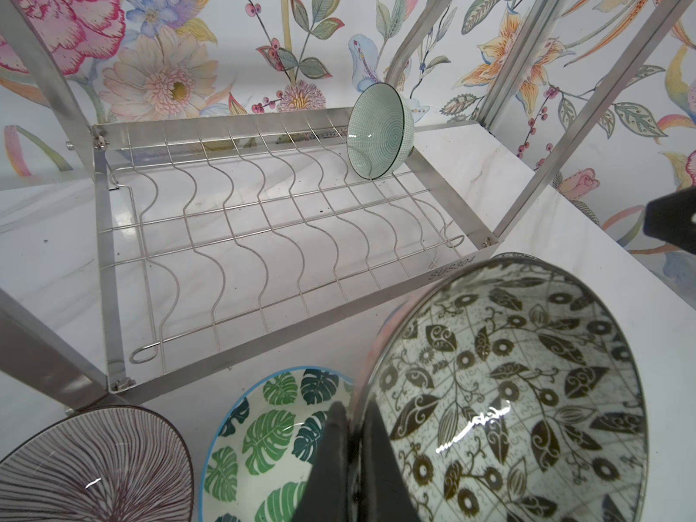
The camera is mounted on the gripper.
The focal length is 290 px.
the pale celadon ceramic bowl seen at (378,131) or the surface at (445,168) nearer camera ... The pale celadon ceramic bowl seen at (378,131)
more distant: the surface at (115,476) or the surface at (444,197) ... The surface at (444,197)
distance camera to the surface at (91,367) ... 171 millimeters
